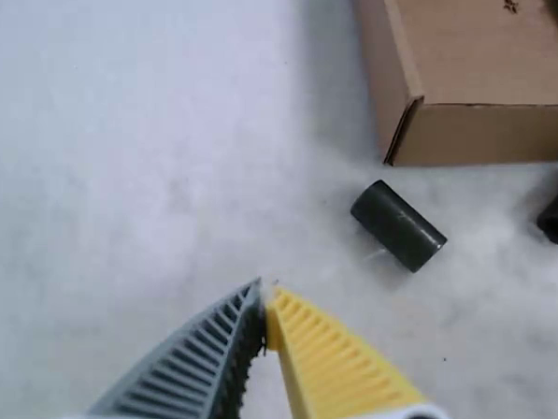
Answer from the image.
Between the surface at 62,81 and the surface at 499,246, the one lying at greater depth is the surface at 62,81.
The 3D distance between the surface at 467,412 and the surface at 520,85 comes to 15 centimeters.
The camera sees the surface at 520,85 at a depth of 20 centimeters.
